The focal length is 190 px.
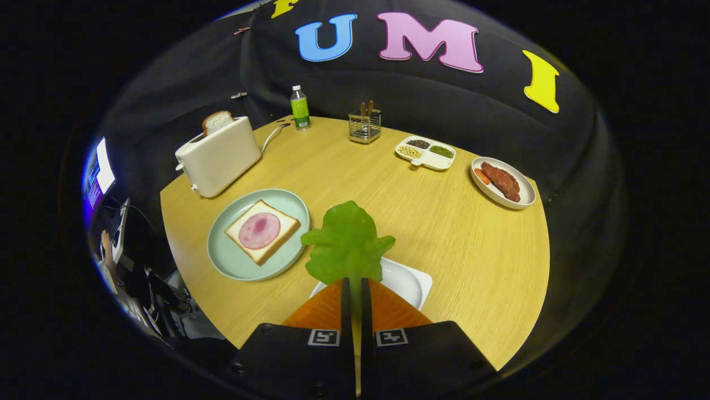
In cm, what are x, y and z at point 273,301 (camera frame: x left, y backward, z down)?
(11.3, -20.1, 15.9)

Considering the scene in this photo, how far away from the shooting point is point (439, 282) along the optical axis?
21.6cm

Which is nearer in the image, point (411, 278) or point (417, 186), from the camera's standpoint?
point (411, 278)

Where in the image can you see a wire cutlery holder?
[364,126]

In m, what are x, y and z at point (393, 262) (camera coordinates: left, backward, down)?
(-0.052, -0.237, 0.098)

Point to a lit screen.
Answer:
(101, 174)

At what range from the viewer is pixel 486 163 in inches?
15.83

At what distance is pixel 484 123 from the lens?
45.2 cm

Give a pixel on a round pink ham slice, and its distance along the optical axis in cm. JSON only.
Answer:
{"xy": [259, 230], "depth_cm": 26.1}

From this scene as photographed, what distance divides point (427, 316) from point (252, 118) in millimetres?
1344

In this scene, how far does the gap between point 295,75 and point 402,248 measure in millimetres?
949

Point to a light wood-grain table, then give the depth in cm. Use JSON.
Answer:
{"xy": [444, 234], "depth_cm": 27.8}

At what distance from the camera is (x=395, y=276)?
0.225 meters

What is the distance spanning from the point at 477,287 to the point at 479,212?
0.178 meters

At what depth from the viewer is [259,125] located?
1011mm

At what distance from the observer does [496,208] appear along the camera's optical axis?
31.3 cm

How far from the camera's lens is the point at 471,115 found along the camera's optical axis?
0.461 m

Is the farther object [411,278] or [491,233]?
[491,233]

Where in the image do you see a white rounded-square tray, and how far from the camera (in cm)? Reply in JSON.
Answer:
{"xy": [413, 282], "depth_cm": 21.4}

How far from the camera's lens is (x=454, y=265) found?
0.234 m

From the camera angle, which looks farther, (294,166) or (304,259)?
(294,166)

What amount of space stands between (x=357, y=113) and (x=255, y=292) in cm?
53.8
